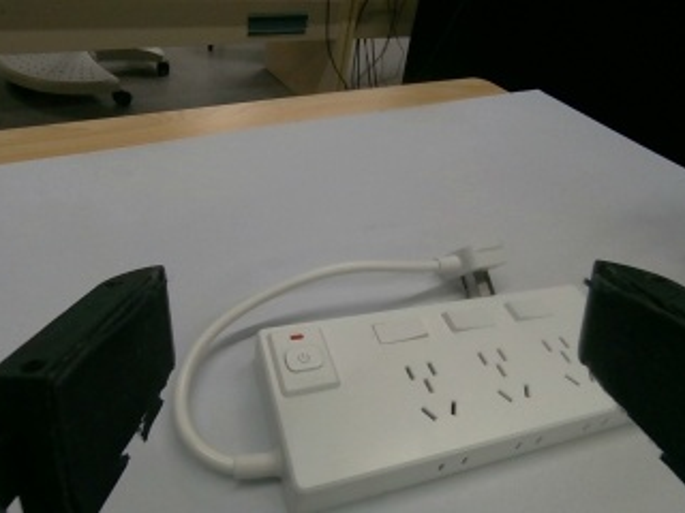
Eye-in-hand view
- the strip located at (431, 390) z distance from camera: 23.2 centimeters.
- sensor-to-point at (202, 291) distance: 28.7 centimeters.
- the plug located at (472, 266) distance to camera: 30.2 centimeters.
